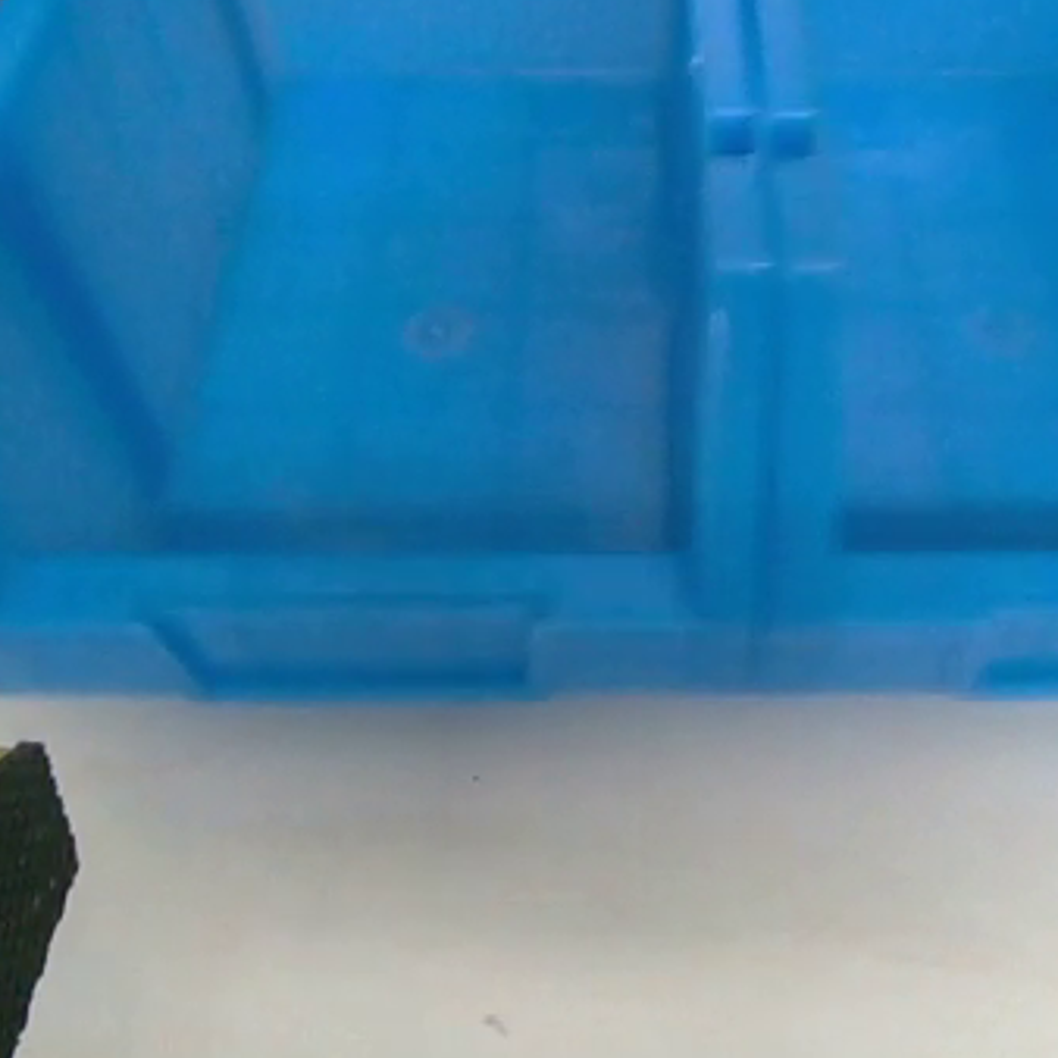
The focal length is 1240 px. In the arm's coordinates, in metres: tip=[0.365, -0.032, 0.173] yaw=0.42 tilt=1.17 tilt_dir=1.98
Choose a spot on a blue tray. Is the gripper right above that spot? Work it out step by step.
Blue tray: pixel (533, 208)
Spot straight below the gripper: below the picture
Gap right in the picture: about -0.031 m
Gap up in the picture: about 0.234 m
Picture right, in the arm's axes = (cos(yaw), sin(yaw)) = (cos(0.42), sin(0.42)) = (0.913, 0.408)
Picture up, in the arm's axes = (-sin(yaw), cos(yaw)) = (-0.408, 0.913)
Move = gap right * picture right + gap up * picture up = -0.031 * (0.913, 0.408) + 0.234 * (-0.408, 0.913) = (-0.124, 0.201) m
Target = tip + move = (0.365, -0.032) + (-0.124, 0.201) = (0.241, 0.169) m
Distance to move = sqrt((-0.124)^2 + 0.201^2) = 0.236 m
Lined up (within 0.02 m)? 0.236 >= 0.02, so no
